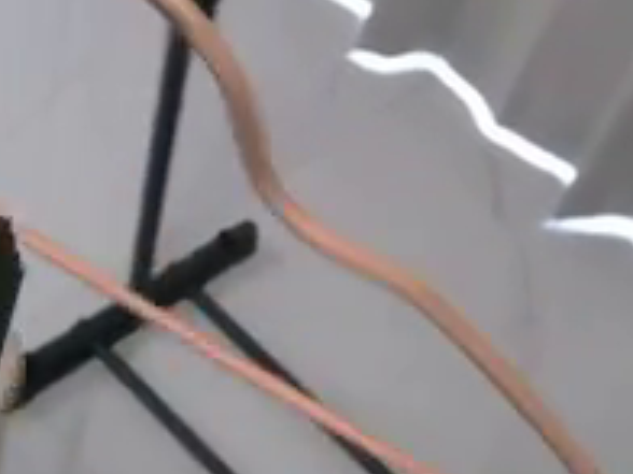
Can you see whether the surface at [50, 430] or the surface at [224, 220] is farther from the camera?
Answer: surface at [224, 220]
State how much farther from the camera the surface at [285, 17] is than the surface at [56, 91]. Measure in metres.
Answer: 0.22
Work out how far the surface at [408, 217] is from the surface at [624, 201]. Measure in metres.
Answer: 0.32
How far is the surface at [285, 17] located from the surface at [224, 220] in metres?
Answer: 0.45
Is the surface at [75, 424] in front of the surface at [624, 201], as seen from the camera?
Answer: yes
Give me the depth of the surface at [408, 217]. Measure in metres.
Answer: 1.49
